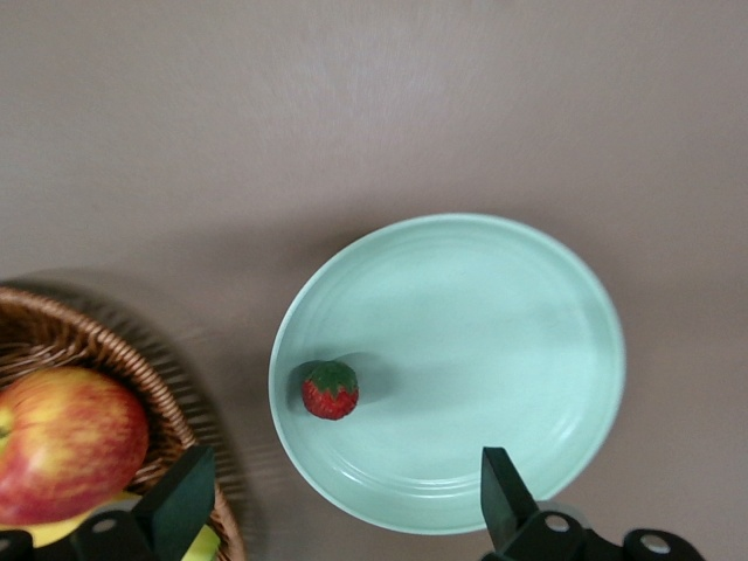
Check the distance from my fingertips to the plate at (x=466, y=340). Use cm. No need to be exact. It's 13 cm.
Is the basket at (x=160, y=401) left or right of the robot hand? left
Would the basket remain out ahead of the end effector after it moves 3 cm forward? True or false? True.
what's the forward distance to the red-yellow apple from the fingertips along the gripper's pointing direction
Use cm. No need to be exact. Something like 4 cm.
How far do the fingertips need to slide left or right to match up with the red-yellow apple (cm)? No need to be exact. My estimate is 13 cm left.
